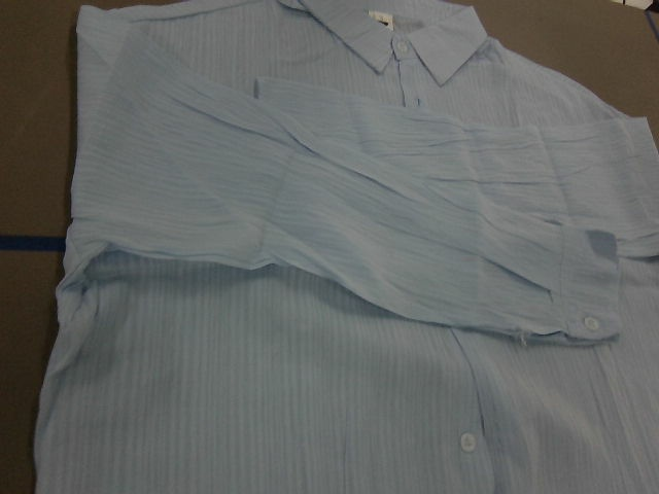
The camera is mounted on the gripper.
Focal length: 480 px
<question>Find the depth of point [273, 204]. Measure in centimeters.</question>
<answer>35.4 centimeters</answer>
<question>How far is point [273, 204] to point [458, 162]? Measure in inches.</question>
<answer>7.2 inches</answer>
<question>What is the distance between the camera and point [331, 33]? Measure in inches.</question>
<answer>17.6 inches</answer>
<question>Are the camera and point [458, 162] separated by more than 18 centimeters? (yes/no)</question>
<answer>yes</answer>
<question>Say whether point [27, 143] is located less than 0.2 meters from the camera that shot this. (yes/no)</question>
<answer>no</answer>
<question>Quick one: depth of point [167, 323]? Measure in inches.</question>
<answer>11.6 inches</answer>
